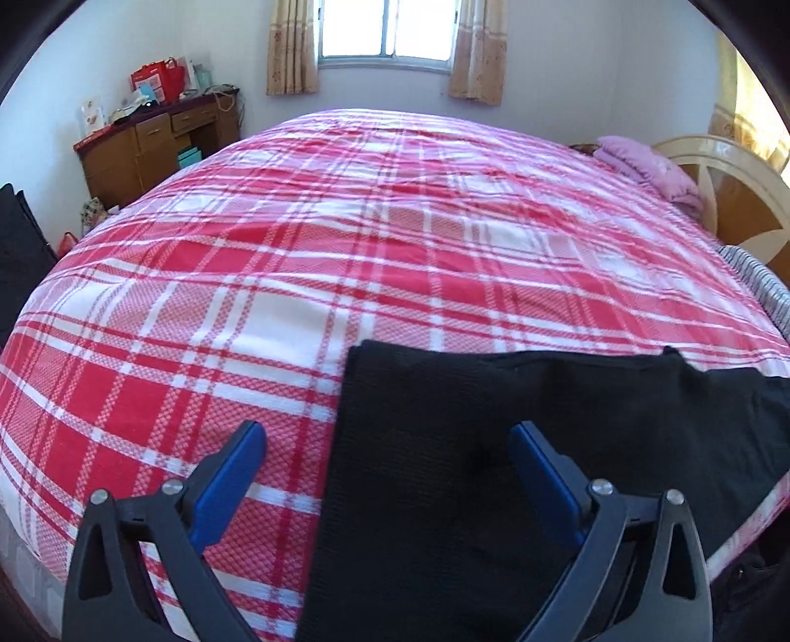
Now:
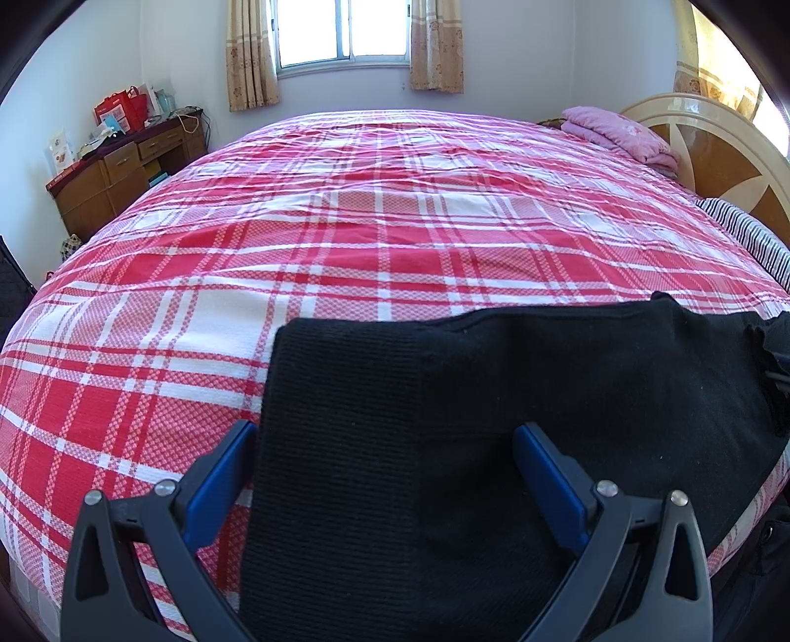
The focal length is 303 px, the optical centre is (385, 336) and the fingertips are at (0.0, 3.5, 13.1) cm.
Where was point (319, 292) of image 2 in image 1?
[377, 310]
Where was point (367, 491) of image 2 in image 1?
[428, 504]
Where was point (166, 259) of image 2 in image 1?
[213, 250]
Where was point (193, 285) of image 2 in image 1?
[248, 285]
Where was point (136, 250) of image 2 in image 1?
[179, 234]
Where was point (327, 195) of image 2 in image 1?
[378, 208]
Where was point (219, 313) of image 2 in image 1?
[277, 319]
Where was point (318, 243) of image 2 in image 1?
[371, 257]
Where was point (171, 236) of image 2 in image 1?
[216, 226]
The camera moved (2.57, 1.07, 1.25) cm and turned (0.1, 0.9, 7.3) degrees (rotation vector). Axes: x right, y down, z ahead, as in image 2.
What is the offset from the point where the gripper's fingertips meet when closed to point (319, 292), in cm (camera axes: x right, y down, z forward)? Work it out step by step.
In image 1: (377, 310)
Lens distortion: small
Corrected for the turn = (377, 310) rotated by (-0.1, -0.9, -7.3) degrees = (369, 312)
Disparity in x = 369 - 319 = 50 px
Pixels from centre = 369 - 385 = -16 px
Depth = (focal length * move right - pixels from centre * move ahead) / disparity = (303 * 2.57 - (-16) * 1.25) / 50 = (778.71 - (-20)) / 50 = 798.71 / 50 = 16.0 cm
Right of the camera = (x - centre x) * depth / focal length = (319 - 385) * 16.0 / 303 = -3.5 cm
Down from the camera = (y - centre y) * depth / focal length = (292 - 336) * 16.0 / 303 = -2.3 cm
From the fingertips = (right, down, depth) - fingertips = (-3.5, -2.3, 16.0) - (0.0, 3.5, 13.1) = (-3.5, -5.8, 2.9) cm
Would closing now pinch that exact spot? no
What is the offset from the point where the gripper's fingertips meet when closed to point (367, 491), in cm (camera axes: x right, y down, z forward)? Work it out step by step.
In image 1: (428, 504)
Lens distortion: too large to triangulate
Depth: about 8.0 cm
Right of the camera: about -0.5 cm
Down from the camera: about 4.5 cm
From the fingertips = (right, down, depth) - fingertips = (-0.5, 4.5, 8.0) - (0.0, 3.5, 13.1) = (-0.5, 1.0, -5.1) cm
Would closing now pinch that exact spot? no
